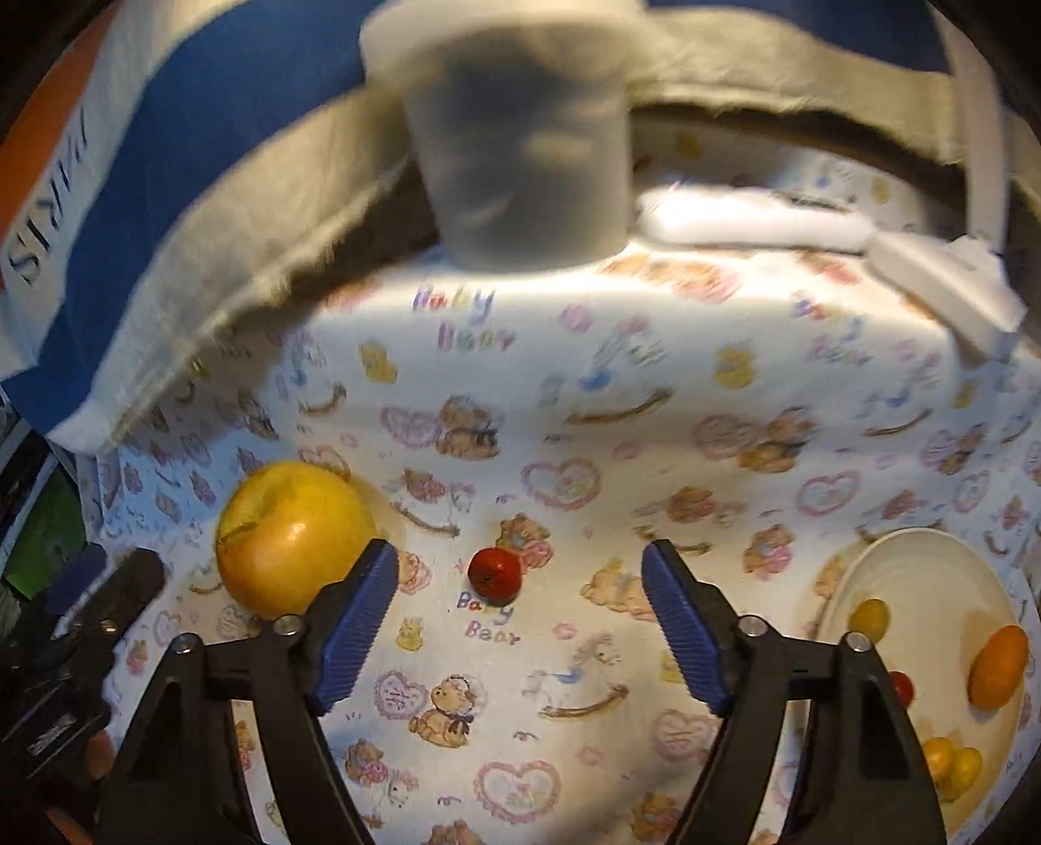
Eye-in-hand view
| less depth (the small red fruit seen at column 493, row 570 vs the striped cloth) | The striped cloth. |
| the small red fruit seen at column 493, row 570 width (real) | 0.026 meters. |
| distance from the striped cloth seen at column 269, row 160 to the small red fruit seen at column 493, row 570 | 0.196 meters. |
